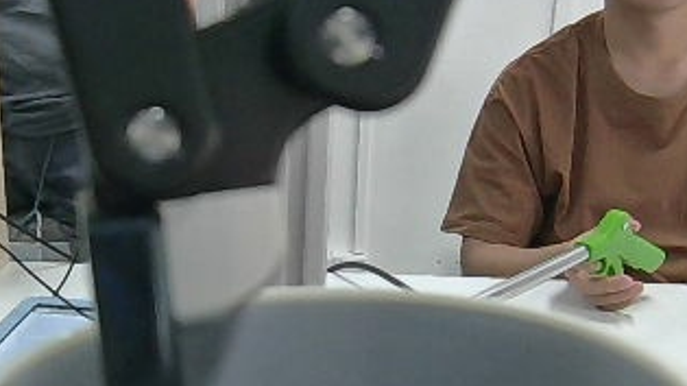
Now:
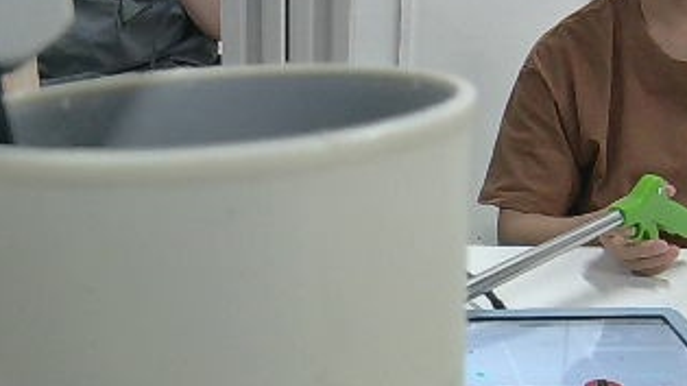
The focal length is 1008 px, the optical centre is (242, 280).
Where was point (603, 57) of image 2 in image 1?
[567, 89]
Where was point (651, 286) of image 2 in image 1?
[614, 322]
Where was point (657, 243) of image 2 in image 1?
[622, 278]
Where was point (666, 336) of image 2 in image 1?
hidden
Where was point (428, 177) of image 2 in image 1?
moved
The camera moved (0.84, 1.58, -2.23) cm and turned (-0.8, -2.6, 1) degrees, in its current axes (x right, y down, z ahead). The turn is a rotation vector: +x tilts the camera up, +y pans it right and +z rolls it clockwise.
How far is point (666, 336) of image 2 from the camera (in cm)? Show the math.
Match in image 1: hidden, so can't triangulate
Depth by eye: about 88.0 cm
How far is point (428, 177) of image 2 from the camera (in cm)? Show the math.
Match in image 1: it moved, so can't triangulate
Depth by eye: about 11.8 cm
